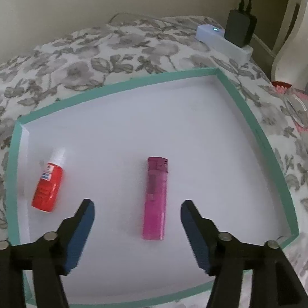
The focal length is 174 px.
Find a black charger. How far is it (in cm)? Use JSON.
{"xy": [240, 28], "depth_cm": 18.9}
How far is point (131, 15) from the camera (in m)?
0.345
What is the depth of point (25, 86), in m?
0.273
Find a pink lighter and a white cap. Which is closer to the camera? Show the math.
Pink lighter: at (155, 198), depth ≈ 15.6 cm
White cap: at (58, 156), depth ≈ 17.8 cm
Compare the depths: 15.6 < 17.8
Closer to the camera: pink lighter
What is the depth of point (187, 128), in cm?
19.3
